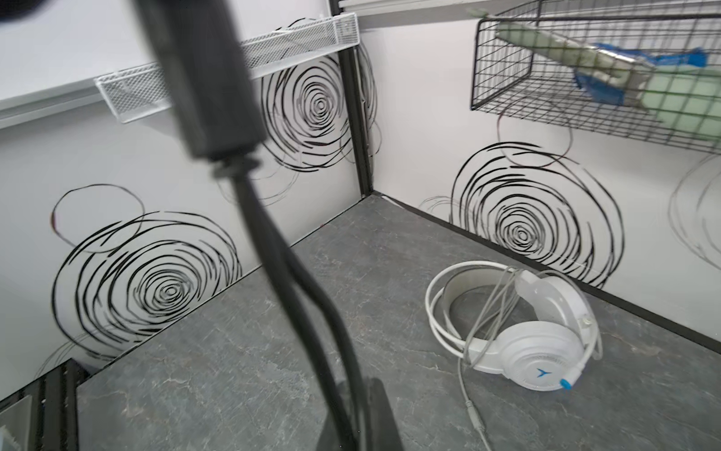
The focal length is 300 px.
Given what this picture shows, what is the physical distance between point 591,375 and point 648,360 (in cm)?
7.9

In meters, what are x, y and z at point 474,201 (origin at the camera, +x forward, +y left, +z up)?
(0.662, -0.247, 0.049)

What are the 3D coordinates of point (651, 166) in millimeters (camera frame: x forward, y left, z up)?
(417, -396, 75)

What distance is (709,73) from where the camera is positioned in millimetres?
235

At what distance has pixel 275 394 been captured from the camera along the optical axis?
0.451 metres

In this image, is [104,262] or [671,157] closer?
[671,157]

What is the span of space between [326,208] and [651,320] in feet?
2.224

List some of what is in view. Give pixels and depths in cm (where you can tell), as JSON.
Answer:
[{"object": "black cable", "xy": [295, 268]}, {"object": "inline control box", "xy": [201, 70]}, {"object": "white headphones", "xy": [530, 332], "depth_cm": 36.4}]

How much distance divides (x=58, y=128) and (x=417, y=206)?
2.308ft

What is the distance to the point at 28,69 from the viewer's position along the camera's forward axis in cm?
40.1

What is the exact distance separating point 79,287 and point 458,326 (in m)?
0.653

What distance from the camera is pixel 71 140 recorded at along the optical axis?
1.504 feet

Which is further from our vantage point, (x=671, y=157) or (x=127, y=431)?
(x=127, y=431)

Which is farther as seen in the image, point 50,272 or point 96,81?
point 50,272

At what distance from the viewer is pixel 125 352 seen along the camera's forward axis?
612mm

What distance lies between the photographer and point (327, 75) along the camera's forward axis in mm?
708

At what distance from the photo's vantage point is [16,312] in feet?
1.582

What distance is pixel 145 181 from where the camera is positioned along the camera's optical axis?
0.541m
